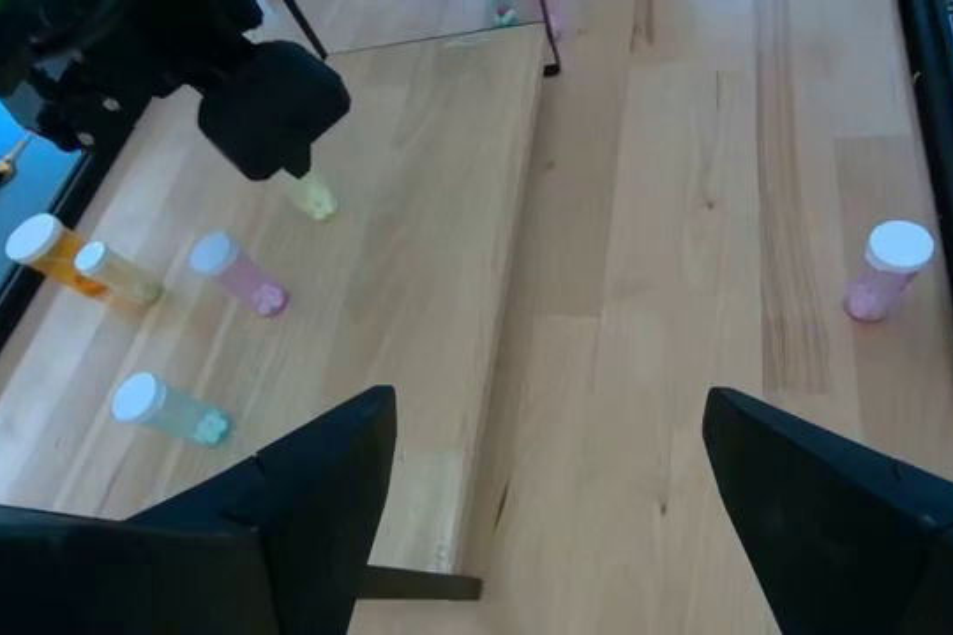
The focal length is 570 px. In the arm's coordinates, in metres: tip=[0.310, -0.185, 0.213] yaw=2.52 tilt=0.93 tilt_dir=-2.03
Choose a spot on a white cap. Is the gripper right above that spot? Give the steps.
White cap: at (900, 244)
Going straight down, the gripper lands at: (607, 583)
Error right in the image ≈ 0.155 m
Error up in the image ≈ 0.133 m
Image right, in the arm's axes = (cos(yaw), sin(yaw)) = (cos(2.52), sin(2.52)) = (-0.813, 0.582)
Image up, in the arm's axes = (-sin(yaw), cos(yaw)) = (-0.582, -0.813)
Move = error right × image right + error up × image up = 0.155 × (-0.813, 0.582) + 0.133 × (-0.582, -0.813) = (-0.203, -0.018) m
Target = tip + move = (0.310, -0.185) + (-0.203, -0.018) = (0.107, -0.203) m
Distance to move = √((-0.203)² + (-0.018)²) = 0.204 m
Lined up (within 0.02 m)? 0.204 ≥ 0.02, so no
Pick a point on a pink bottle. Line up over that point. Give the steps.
Pink bottle: at (217, 258)
Going straight down, the gripper lands at: (607, 583)
Error right in the image ≈ -0.200 m
Error up in the image ≈ 0.162 m
Image right, in the arm's axes = (cos(yaw), sin(yaw)) = (cos(2.52), sin(2.52)) = (-0.813, 0.582)
Image up, in the arm's axes = (-sin(yaw), cos(yaw)) = (-0.582, -0.813)
Move = error right × image right + error up × image up = -0.200 × (-0.813, 0.582) + 0.162 × (-0.582, -0.813) = (0.068, -0.248) m
Target = tip + move = (0.310, -0.185) + (0.068, -0.248) = (0.378, -0.433) m
Distance to move = √(0.068² + (-0.248)²) = 0.257 m
Already lined up (within 0.02 m)? 0.257 ≥ 0.02, so no
